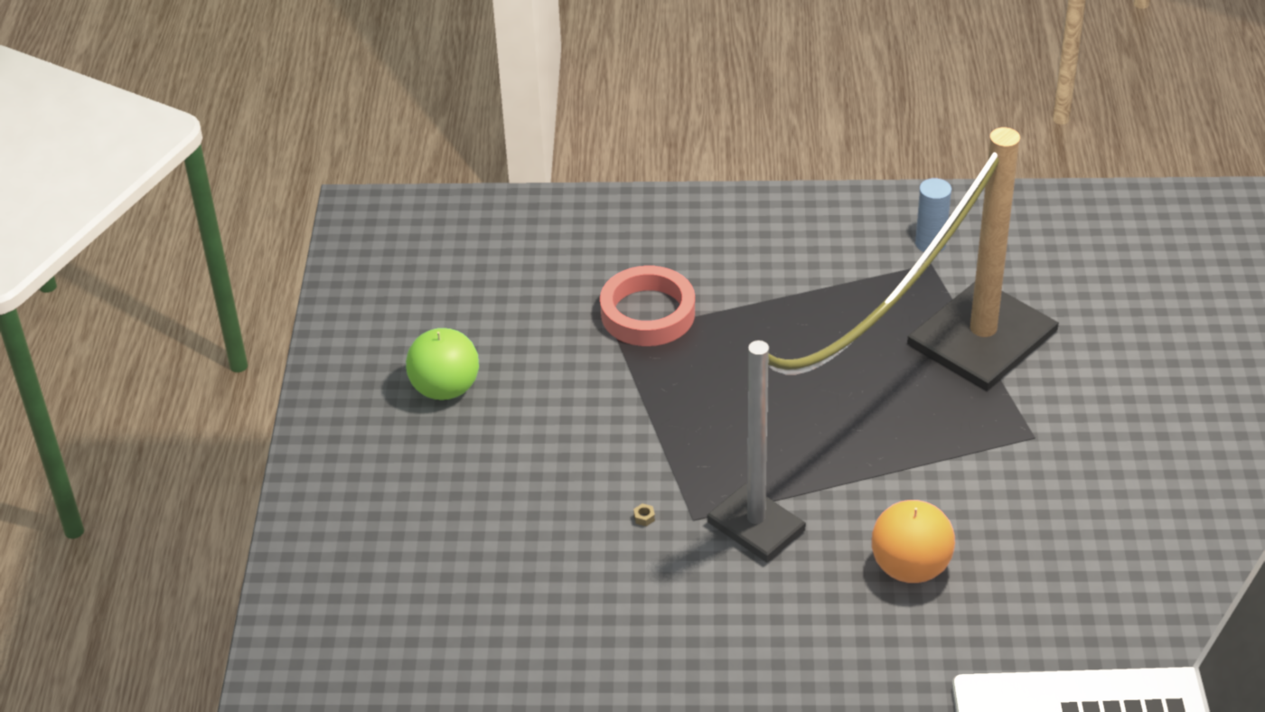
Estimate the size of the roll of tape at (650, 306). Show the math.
Real size ≈ 10.1 cm
Edge pixels: (601, 306), (694, 306)
Size in pixels = 694 − 601 = 93 px
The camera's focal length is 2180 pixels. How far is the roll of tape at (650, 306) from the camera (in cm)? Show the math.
Depth = focal length × real size / size in pixels = 2180 × 10.1 / 93 = 236.8 cm
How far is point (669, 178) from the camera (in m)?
3.60
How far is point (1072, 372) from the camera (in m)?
2.30
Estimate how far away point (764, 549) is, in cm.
211.2
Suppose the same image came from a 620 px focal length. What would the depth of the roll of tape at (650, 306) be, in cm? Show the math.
Depth = focal length × real size / size in pixels = 620 × 10.1 / 93 = 67.3 cm
